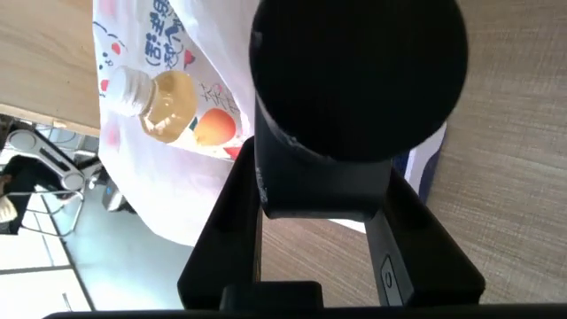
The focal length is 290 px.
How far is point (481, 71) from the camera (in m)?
0.238
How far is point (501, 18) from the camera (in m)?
0.240
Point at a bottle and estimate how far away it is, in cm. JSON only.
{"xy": [188, 113], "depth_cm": 25.0}
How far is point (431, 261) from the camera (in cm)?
7.3
